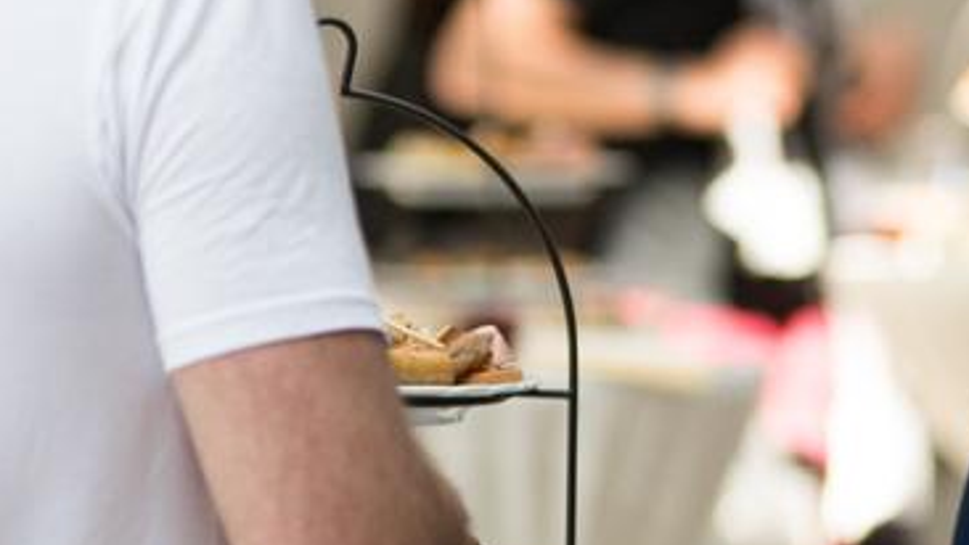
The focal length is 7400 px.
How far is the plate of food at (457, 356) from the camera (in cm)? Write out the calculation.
Edges: (393, 372), (522, 372)
Actual size ≈ 6.3 cm
Size in the image = 522 - 393 = 129 px
Depth = focal length * actual size / size in the image = 7400 * 6.3 / 129 = 361.4 cm
